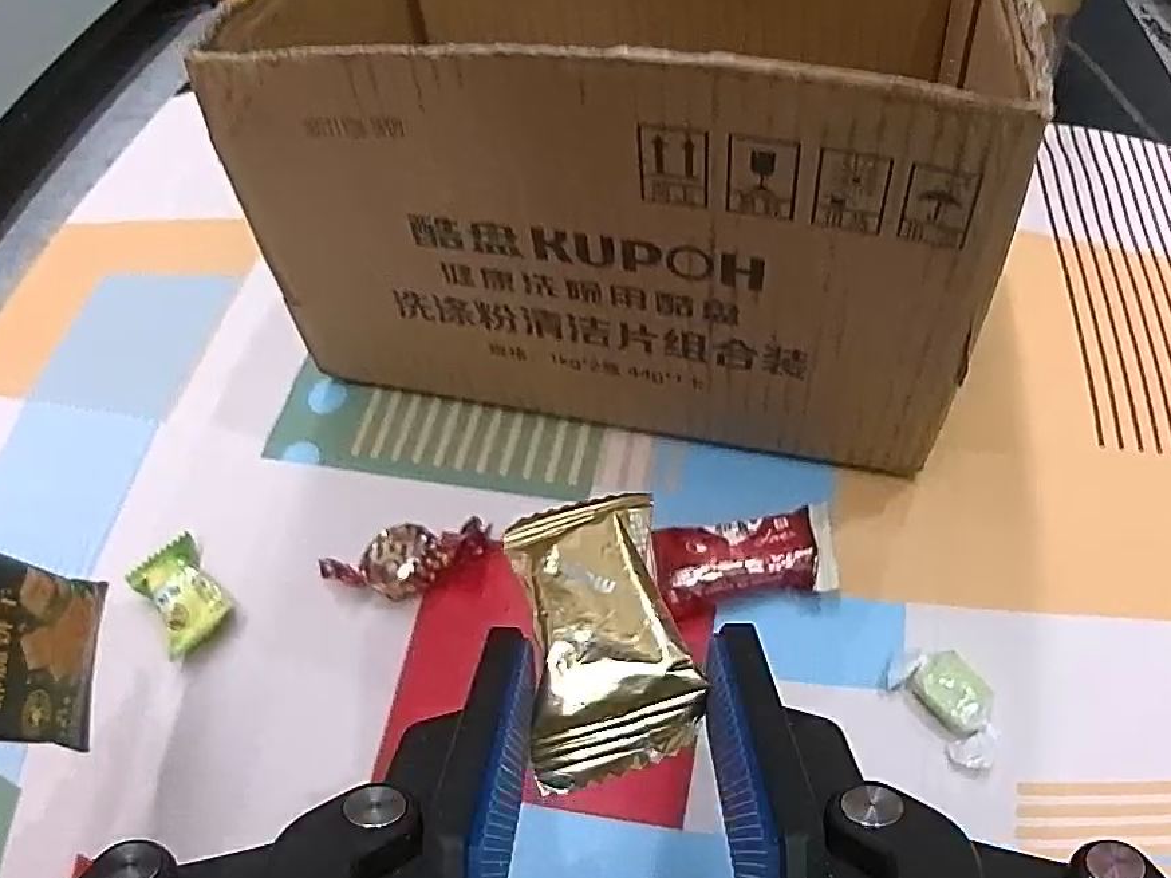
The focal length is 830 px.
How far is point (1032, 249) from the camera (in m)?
0.34
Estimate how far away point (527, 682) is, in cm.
11.1
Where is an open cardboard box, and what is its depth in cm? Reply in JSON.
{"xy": [635, 256], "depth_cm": 22.0}
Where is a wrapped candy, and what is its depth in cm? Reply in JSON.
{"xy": [950, 688], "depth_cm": 22.7}
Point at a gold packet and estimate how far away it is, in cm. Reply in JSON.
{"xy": [608, 645], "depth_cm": 12.7}
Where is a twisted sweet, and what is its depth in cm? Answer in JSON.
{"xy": [407, 558], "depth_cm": 25.7}
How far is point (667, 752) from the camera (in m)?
0.12
